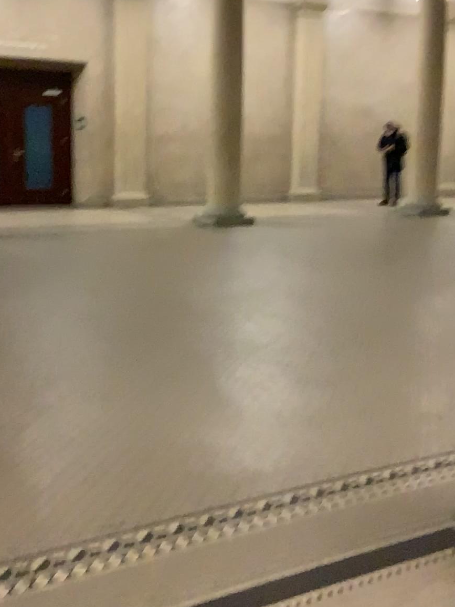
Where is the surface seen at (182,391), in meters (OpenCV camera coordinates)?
(-0.24, 0.46, 4.46)

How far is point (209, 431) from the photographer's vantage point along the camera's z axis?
3.93 metres

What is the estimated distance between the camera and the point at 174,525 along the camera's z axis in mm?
3016

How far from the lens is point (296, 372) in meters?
4.80

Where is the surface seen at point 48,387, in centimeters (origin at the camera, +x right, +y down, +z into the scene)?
(-94, 44, 444)

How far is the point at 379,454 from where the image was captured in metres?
3.70

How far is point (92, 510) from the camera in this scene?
312cm

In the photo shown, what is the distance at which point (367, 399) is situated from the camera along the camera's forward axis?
4373 millimetres

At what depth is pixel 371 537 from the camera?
2.97 meters

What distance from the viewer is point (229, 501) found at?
10.6 feet

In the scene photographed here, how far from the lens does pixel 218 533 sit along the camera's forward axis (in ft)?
9.75
